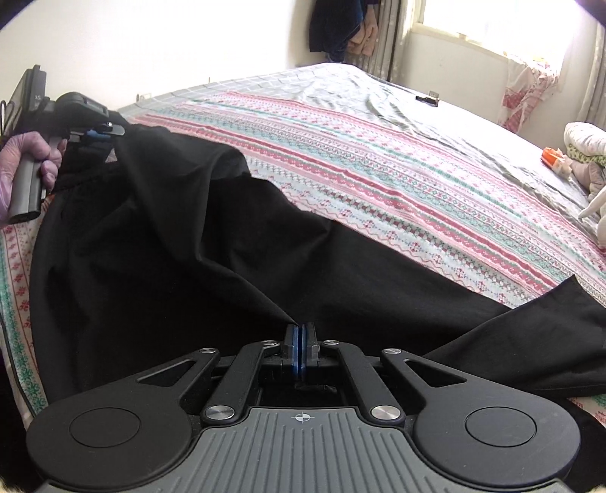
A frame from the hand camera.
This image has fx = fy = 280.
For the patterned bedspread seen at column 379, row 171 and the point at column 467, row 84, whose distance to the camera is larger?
Looks like the point at column 467, row 84.
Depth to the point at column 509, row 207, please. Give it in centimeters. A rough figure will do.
About 40 centimeters.
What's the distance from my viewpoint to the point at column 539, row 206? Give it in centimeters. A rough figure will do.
The depth is 44 centimeters.
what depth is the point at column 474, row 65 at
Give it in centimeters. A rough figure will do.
Estimated at 151 centimeters.
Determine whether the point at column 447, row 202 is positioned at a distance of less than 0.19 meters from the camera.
no
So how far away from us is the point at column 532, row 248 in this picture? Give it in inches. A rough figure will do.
I'd say 13 inches.
